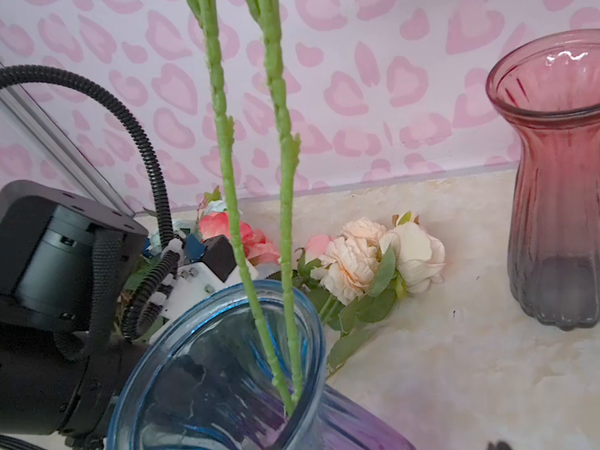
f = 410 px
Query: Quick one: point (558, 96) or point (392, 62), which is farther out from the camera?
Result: point (392, 62)
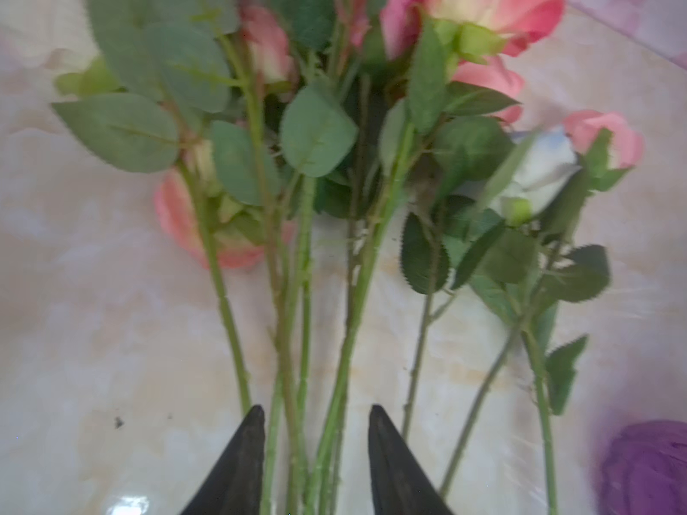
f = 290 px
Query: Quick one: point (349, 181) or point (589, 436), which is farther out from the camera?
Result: point (589, 436)
